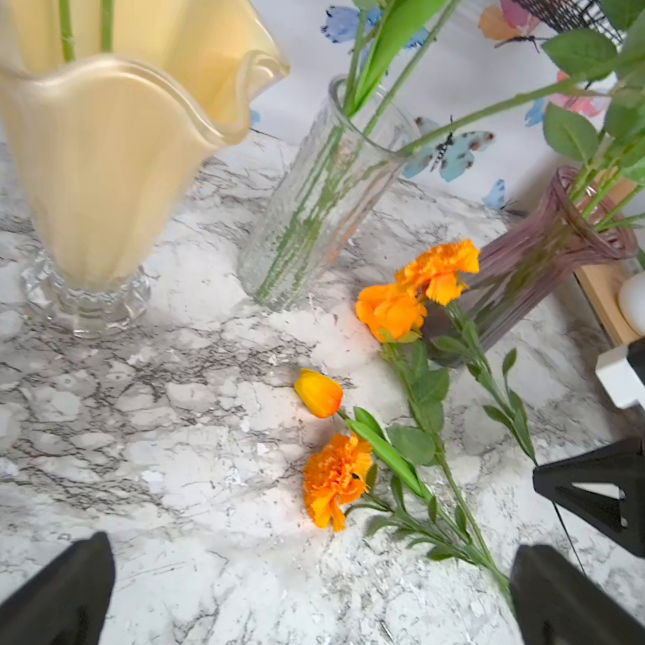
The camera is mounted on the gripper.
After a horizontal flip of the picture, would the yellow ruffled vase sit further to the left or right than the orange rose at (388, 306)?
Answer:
right
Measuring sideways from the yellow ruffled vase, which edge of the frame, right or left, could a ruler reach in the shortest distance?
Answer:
left
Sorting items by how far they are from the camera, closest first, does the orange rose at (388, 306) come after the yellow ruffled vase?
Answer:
yes
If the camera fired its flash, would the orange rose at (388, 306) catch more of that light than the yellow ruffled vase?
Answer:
no
